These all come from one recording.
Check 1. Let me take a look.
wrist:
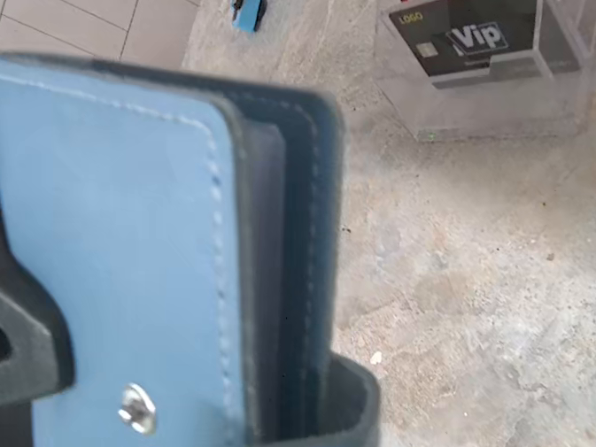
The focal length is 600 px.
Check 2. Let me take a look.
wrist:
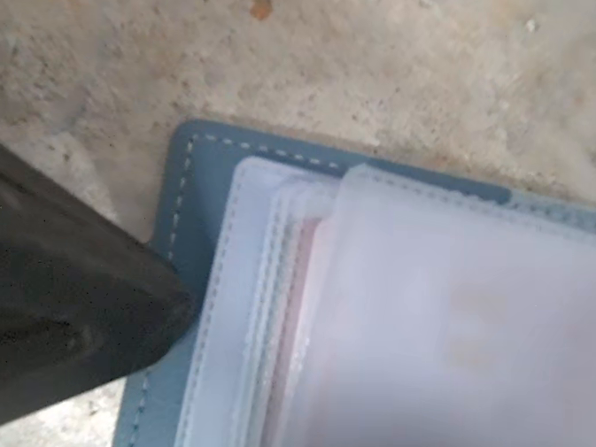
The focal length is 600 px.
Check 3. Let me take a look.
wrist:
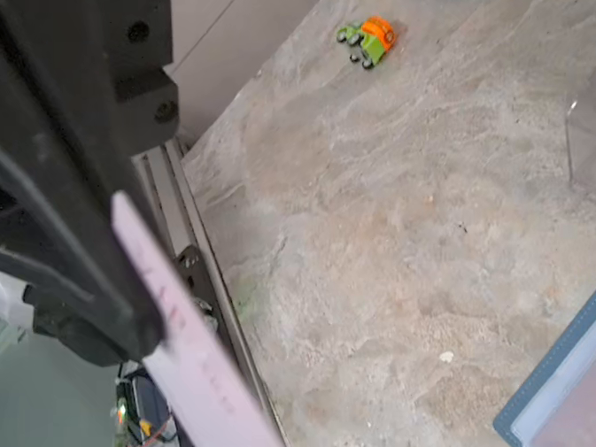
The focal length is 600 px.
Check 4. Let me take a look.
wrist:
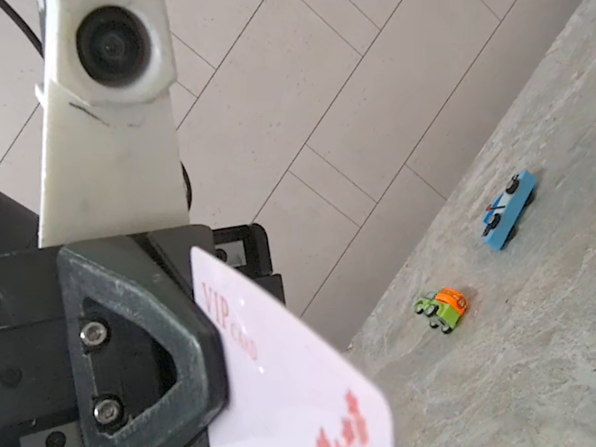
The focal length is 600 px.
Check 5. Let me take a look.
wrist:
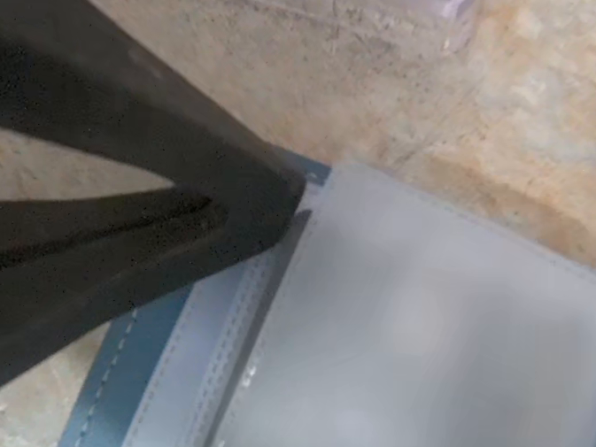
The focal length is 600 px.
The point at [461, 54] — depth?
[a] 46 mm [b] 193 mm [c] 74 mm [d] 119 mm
d
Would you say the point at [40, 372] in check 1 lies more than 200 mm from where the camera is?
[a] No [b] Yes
a
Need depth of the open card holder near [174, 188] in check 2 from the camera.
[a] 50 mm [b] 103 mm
b
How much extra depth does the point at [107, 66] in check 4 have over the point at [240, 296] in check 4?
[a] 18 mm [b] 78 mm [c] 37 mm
b
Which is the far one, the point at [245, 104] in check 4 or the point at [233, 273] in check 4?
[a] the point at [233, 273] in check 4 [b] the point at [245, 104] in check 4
b
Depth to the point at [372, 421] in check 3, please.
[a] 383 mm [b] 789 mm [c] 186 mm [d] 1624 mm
a
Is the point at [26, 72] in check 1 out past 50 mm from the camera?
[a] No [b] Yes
b
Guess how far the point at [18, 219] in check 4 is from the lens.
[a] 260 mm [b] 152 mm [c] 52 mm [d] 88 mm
a
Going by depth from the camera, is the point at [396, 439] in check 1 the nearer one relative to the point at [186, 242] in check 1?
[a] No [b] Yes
a
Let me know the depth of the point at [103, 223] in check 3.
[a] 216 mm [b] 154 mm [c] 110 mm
c
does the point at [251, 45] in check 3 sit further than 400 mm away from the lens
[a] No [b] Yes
b
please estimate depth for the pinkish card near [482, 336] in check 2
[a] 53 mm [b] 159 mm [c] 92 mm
c
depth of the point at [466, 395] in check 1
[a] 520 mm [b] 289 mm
b
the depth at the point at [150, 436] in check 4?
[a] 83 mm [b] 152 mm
b
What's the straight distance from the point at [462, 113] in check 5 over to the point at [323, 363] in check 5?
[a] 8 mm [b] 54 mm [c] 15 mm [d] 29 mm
b
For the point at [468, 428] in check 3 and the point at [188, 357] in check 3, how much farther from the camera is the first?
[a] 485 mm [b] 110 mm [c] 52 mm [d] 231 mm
d
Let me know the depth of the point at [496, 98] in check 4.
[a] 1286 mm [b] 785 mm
b
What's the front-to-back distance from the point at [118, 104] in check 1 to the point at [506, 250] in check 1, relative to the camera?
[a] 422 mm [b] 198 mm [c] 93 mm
b
